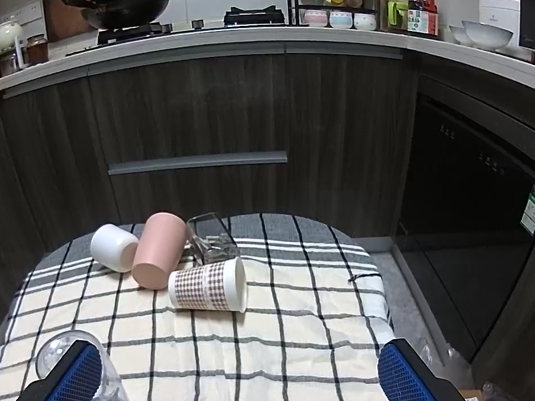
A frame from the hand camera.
When the checked paper cup at pixel (217, 286) is moved to the white cup at pixel (114, 248), does it go right or left in the photo? -> Left.
The white cup at pixel (114, 248) needs to end up where the pink cup at pixel (164, 237) is; how far left/right, up/down and forward/back should it go by the camera's axes? Use inches. -> Right: 3 in, up: 1 in, back: 0 in.
is the pink cup at pixel (164, 237) too wide for a gripper opening of 4.4 in? -> No.
